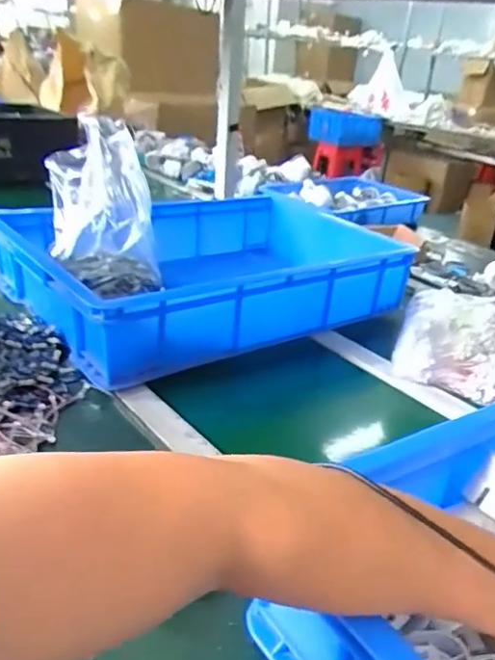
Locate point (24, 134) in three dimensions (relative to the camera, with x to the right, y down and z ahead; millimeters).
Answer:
(-609, -531, 1645)

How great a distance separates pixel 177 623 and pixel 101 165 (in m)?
0.736

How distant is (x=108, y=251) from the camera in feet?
3.122

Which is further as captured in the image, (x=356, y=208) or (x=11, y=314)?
(x=356, y=208)

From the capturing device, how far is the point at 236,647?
0.410 m

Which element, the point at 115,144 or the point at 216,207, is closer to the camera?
the point at 115,144

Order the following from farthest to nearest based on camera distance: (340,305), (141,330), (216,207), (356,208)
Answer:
(356,208) > (216,207) > (340,305) > (141,330)

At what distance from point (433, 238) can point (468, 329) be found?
65.9 cm

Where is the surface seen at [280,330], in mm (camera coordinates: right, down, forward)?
(52, 2, 859)

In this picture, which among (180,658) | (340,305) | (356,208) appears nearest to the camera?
(180,658)

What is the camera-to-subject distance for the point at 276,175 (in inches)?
72.81

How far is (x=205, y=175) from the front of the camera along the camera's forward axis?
6.588ft

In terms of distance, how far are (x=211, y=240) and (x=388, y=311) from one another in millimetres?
421

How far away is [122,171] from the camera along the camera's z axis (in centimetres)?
96.8

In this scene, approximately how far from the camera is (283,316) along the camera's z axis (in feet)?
2.789

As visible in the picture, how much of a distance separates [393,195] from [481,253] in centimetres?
33.3

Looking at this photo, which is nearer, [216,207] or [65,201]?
[65,201]

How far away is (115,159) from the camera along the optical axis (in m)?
0.947

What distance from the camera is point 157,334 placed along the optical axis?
2.326 ft

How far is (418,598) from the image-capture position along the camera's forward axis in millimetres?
272

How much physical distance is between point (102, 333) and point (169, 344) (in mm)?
88

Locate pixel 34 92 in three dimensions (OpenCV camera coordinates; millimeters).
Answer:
(-916, -1015, 2605)

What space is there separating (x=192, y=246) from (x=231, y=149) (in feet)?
2.046
